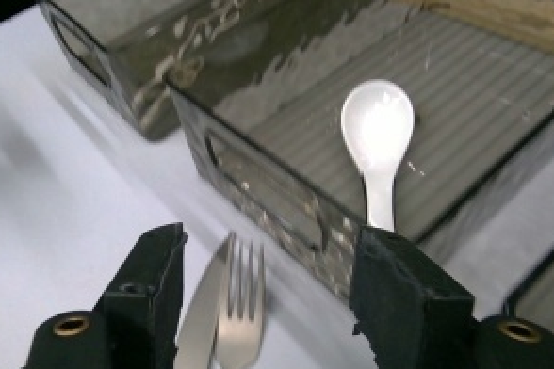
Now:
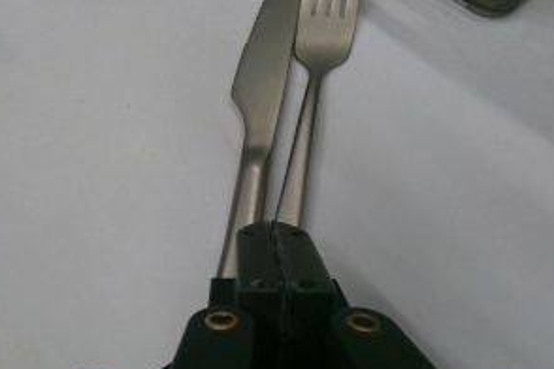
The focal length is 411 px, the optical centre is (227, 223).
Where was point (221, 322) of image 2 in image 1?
on the gripper
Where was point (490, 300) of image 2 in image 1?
out of view
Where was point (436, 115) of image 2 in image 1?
out of view
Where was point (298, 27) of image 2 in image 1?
[219, 325]
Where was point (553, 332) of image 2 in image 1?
out of view
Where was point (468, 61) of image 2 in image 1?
[350, 367]
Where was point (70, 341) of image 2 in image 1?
out of view
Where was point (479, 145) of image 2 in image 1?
out of view
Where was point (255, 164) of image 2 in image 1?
out of view
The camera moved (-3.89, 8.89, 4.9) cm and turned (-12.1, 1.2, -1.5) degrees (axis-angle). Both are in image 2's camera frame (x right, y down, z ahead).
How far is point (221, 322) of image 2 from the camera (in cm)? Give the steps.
In image 1: it moves with the camera, so can't triangulate
Estimated depth ~ 6.8 cm
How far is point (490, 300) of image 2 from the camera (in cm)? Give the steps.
In image 1: out of view, so can't triangulate
Estimated depth ~ 12.1 cm
